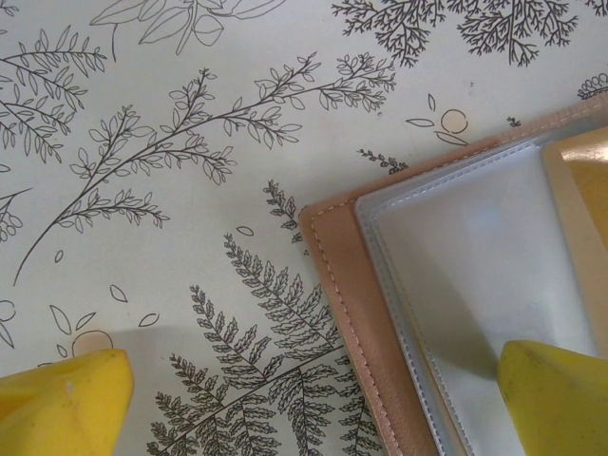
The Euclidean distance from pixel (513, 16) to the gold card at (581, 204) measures 57 millimetres.
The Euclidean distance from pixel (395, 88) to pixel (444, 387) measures 86 millimetres.
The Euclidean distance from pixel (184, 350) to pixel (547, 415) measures 92 millimetres.
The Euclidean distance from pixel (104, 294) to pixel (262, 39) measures 91 millimetres.
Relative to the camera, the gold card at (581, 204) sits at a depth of 101 millimetres.
